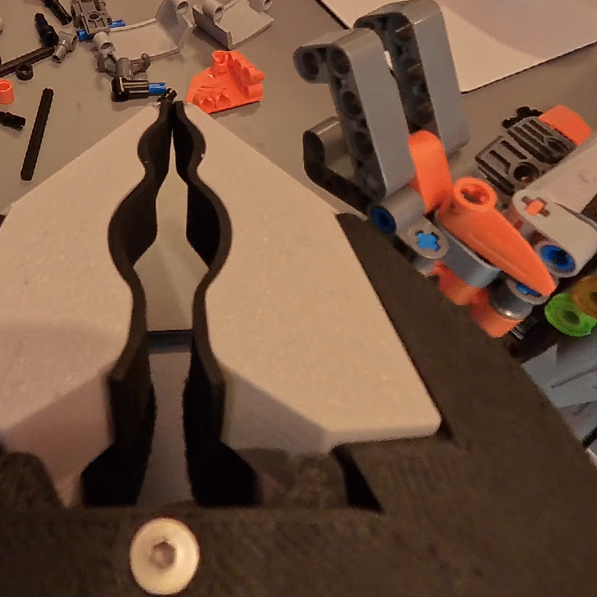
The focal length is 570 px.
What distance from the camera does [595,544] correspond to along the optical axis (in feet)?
0.227

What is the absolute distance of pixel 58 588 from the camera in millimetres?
51

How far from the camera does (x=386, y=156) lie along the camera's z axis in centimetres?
10.7

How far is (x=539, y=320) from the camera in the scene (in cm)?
14.9

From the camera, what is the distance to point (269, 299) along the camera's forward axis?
83 millimetres

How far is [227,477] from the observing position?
182mm
